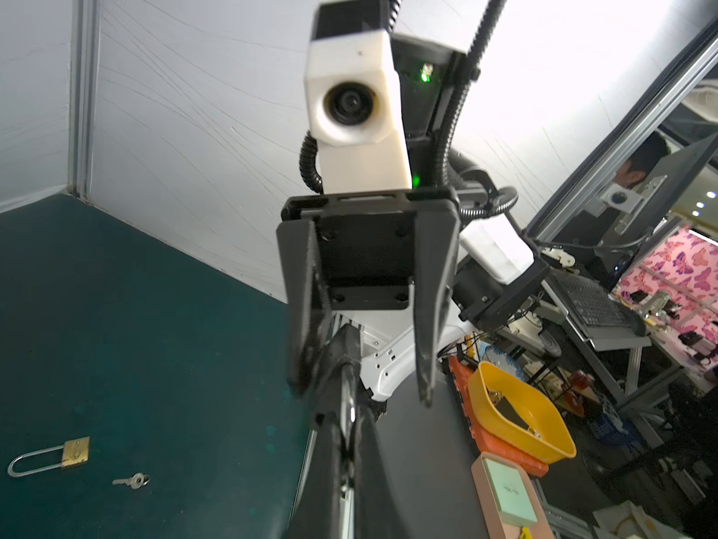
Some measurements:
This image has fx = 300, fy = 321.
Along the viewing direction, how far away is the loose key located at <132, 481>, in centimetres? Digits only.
39.1
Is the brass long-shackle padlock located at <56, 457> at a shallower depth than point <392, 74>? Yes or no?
no
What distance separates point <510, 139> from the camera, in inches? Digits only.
24.5
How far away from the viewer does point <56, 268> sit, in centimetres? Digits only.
53.9
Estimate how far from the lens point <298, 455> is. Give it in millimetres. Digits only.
527
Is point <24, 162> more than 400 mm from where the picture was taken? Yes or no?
yes
